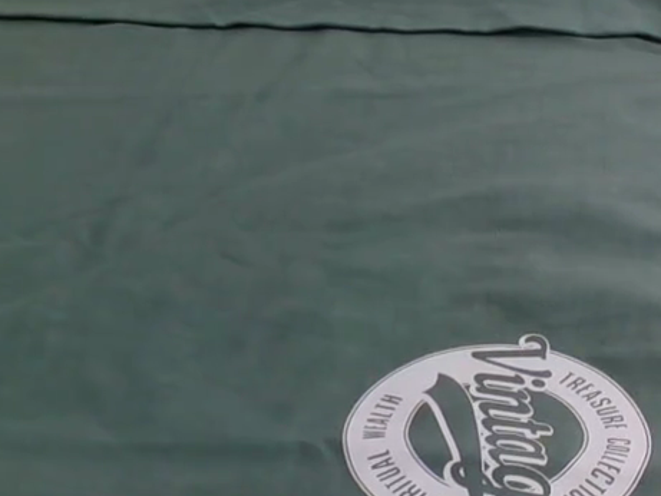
1. which one is more distant the point at (x=352, y=156) or the point at (x=337, y=7)
Answer in JSON.
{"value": "point at (x=337, y=7)"}
2. how far between the point at (x=352, y=156) and the point at (x=575, y=278)
I need it in meters. Answer in JSON.
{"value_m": 0.116}
3. How far is the point at (x=367, y=406) located from the point at (x=220, y=373) (meters)? Answer in JSON.
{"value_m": 0.048}
4. Check whether the distance from the camera to the point at (x=367, y=406) is below 0.2 m. Answer in JSON.
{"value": false}
